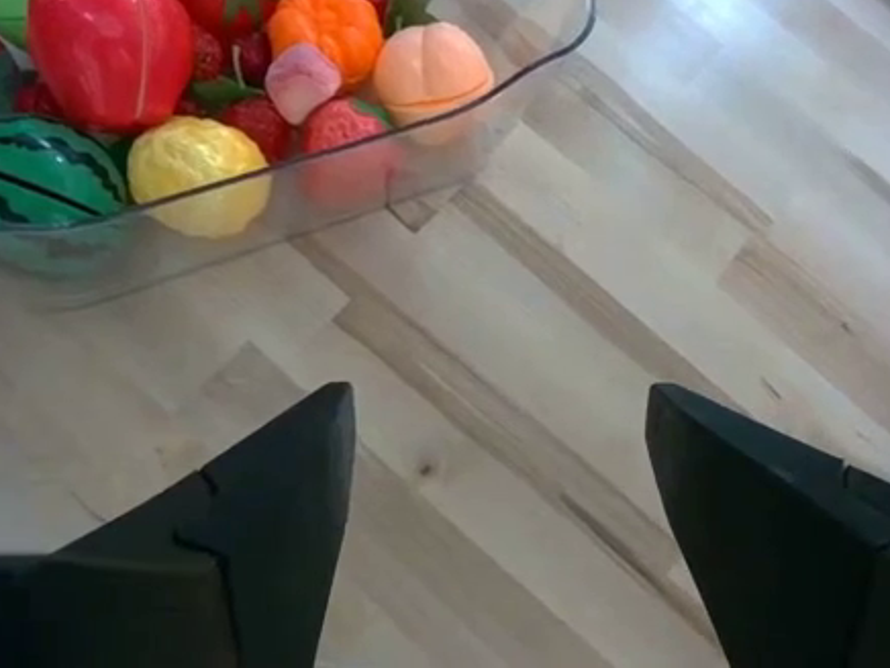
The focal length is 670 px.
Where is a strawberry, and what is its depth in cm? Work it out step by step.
Location: (252, 115)
Edges: (236, 103), (287, 144)
Apparent span = √((287 − 236)² + (144 − 103)²) = 65 px
Physical span ≈ 2.7 cm
Distance from the camera = focal length × physical span ÷ apparent span = 670 × 2.7 ÷ 65 = 27.8 cm
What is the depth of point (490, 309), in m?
0.311
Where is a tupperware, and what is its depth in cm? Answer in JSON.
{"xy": [497, 5], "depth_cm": 36.7}
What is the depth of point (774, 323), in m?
0.338
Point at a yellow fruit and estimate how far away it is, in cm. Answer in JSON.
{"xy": [194, 154], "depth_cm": 25.3}
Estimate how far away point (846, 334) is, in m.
0.345
